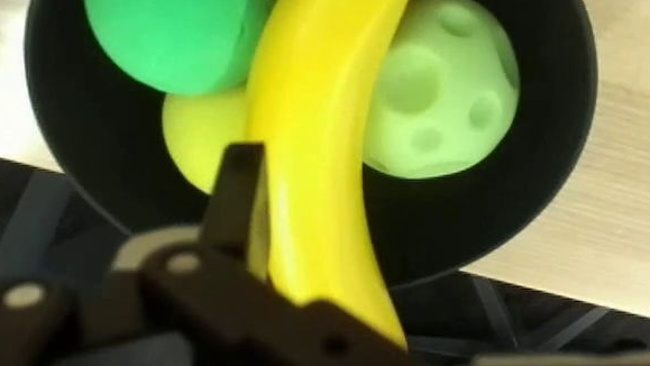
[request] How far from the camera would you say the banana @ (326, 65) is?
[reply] 0.209 m
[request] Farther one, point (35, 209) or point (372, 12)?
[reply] Point (35, 209)
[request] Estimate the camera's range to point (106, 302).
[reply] 0.115 m
